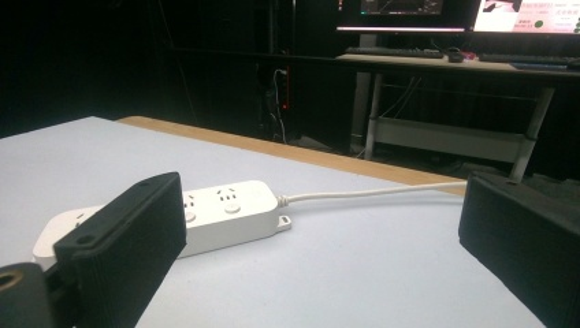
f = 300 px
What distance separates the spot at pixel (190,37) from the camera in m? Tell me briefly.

It's 1.49m away.

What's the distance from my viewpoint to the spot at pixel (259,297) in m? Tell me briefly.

It's roughly 0.23m from the lens.

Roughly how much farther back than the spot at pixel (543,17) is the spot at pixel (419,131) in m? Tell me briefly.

Roughly 0.47m farther from the camera.

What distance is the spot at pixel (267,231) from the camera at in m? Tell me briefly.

0.29m or so.

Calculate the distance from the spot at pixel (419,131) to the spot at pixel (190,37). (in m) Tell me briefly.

1.33m

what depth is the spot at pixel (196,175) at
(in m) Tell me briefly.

Around 0.42m.

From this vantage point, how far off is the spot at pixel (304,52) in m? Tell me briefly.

2.09m, roughly.

